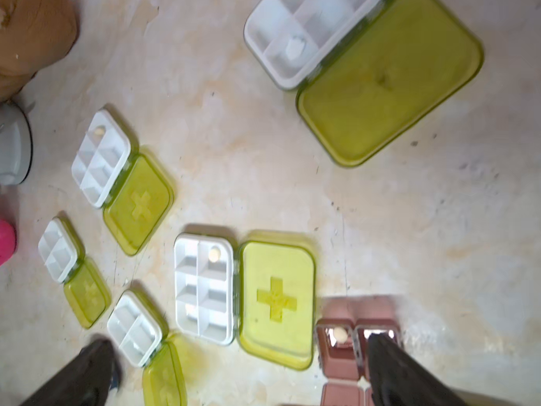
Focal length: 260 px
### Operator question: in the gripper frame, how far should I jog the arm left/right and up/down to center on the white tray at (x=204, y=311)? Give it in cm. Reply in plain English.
The gripper should go 3.1 cm left and 10.2 cm down.

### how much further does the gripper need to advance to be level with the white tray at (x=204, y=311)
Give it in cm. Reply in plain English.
12.0 cm from the fingertips.

